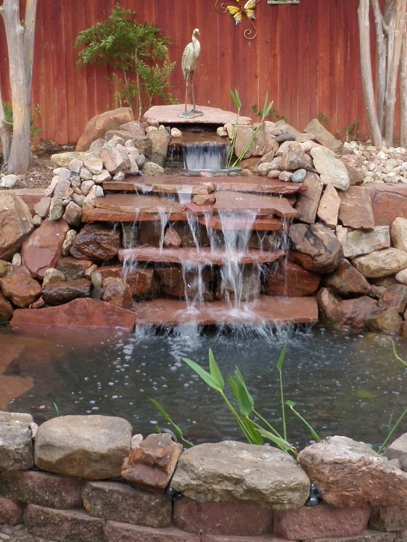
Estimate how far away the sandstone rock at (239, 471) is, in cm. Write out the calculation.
Opposite edges: (176, 467), (309, 481)
True size ≈ 36.2 cm
Size in the image = √((309 - 176)² + (481 - 467)²) = 134 px
Focal length ≈ 830 px
Depth = focal length × true size / size in the image = 830 × 36.2 / 134 = 224.2 cm
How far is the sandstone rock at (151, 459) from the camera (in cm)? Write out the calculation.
Opposite edges: (169, 433), (143, 489)
True size ≈ 17.1 cm
Size in the image = √((169 - 143)² + (489 - 433)²) = 62 px
Depth = focal length × true size / size in the image = 830 × 17.1 / 62 = 228.9 cm
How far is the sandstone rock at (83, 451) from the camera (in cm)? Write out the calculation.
Opposite edges: (33, 447), (130, 447)
True size ≈ 27.6 cm
Size in the image = 130 - 33 = 97 px
Depth = focal length × true size / size in the image = 830 × 27.6 / 97 = 236.2 cm
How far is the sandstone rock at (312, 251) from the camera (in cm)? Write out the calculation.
Opposite edges: (289, 251), (342, 251)
True size ≈ 30.6 cm
Size in the image = 342 - 289 = 53 px
Depth = focal length × true size / size in the image = 830 × 30.6 / 53 = 479.2 cm
